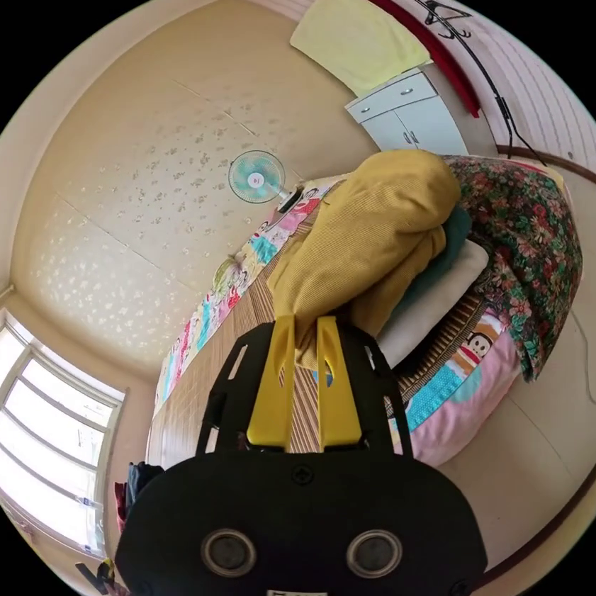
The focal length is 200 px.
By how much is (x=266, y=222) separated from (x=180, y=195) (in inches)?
30.18

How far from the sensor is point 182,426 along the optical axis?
73.9 centimetres

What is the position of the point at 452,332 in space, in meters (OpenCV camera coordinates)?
(0.224, 0.043, 0.232)

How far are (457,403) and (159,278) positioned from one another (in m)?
2.047

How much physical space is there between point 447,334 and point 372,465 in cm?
27.8

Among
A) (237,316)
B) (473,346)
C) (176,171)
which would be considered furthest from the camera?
(176,171)

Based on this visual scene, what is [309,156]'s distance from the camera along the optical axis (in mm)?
1521

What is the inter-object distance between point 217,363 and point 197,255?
1.159 m

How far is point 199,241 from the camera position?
5.136 ft

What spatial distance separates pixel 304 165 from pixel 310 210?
0.930 metres

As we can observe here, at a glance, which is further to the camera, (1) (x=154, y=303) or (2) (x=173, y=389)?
(1) (x=154, y=303)

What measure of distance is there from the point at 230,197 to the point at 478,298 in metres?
1.729

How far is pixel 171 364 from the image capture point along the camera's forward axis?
154.8cm

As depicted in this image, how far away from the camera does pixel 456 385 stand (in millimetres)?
190

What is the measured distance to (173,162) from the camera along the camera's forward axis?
1.218 metres

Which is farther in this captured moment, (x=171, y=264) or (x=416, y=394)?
(x=171, y=264)

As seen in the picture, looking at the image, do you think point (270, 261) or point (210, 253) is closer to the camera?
point (270, 261)

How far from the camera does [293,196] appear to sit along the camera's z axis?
4.283 feet

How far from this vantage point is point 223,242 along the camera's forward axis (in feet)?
5.375

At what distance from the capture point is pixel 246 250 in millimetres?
1547

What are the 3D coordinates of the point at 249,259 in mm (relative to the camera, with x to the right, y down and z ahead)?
(-339, -274, 1351)

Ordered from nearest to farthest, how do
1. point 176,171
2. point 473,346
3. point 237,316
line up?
point 473,346
point 237,316
point 176,171

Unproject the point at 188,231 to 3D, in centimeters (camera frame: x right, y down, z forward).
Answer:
(-91.7, -58.1, 150.0)
